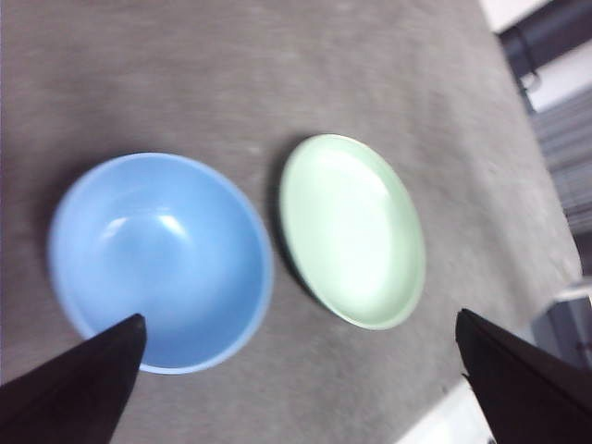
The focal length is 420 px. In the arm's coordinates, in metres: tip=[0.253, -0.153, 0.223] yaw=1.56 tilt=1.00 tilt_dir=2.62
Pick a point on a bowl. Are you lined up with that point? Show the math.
Bowl: pixel (162, 260)
Going straight down, the gripper lands at: (111, 385)
Gap right in the picture: about 0.013 m
Gap up in the picture: about 0.083 m
Picture right, in the arm's axes = (cos(yaw), sin(yaw)) = (cos(1.56), sin(1.56)) = (0.011, 1.000)
Picture up, in the arm's axes = (-sin(yaw), cos(yaw)) = (-1.000, 0.011)
Move = gap right * picture right + gap up * picture up = 0.013 * (0.011, 1.000) + 0.083 * (-1.000, 0.011) = (-0.083, 0.014) m
Target = tip + move = (0.253, -0.153) + (-0.083, 0.014) = (0.170, -0.139) m
Length of the move = sqrt((-0.083)^2 + 0.014^2) = 0.084 m
Lined up (within 0.02 m)? 0.084 >= 0.02, so no
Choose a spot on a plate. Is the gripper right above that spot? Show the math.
Plate: pixel (351, 230)
Going straight down, the gripper lands at: (111, 385)
Gap right in the picture: about 0.209 m
Gap up in the picture: about 0.164 m
Picture right, in the arm's axes = (cos(yaw), sin(yaw)) = (cos(1.56), sin(1.56)) = (0.011, 1.000)
Picture up, in the arm's axes = (-sin(yaw), cos(yaw)) = (-1.000, 0.011)
Move = gap right * picture right + gap up * picture up = 0.209 * (0.011, 1.000) + 0.164 * (-1.000, 0.011) = (-0.162, 0.211) m
Target = tip + move = (0.253, -0.153) + (-0.162, 0.211) = (0.091, 0.058) m
Length of the move = sqrt((-0.162)^2 + 0.211^2) = 0.266 m
Lined up (within 0.02 m)? 0.266 >= 0.02, so no
